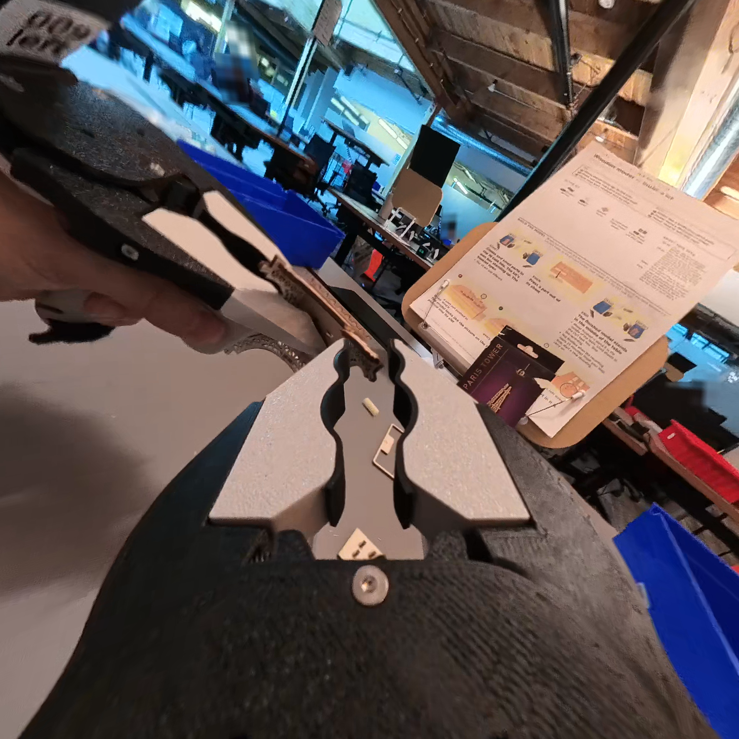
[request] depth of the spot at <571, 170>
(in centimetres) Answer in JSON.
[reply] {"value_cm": 53.1}
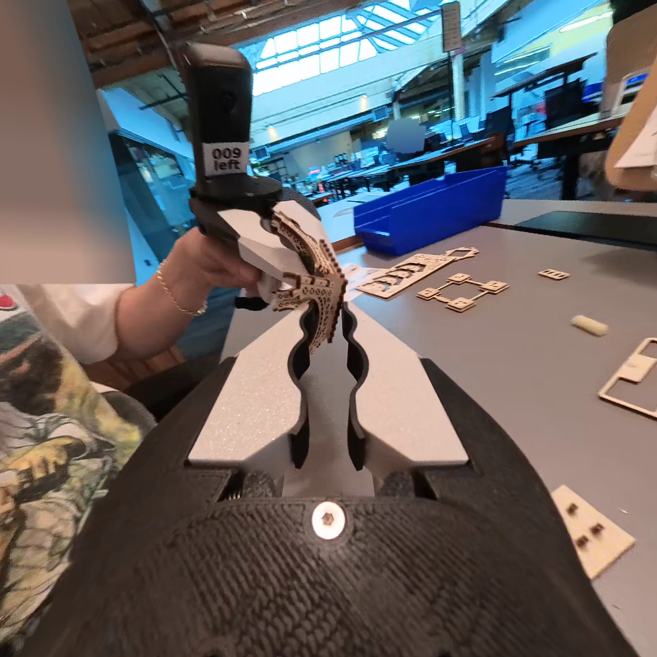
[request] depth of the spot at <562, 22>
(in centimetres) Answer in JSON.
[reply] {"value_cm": 447.6}
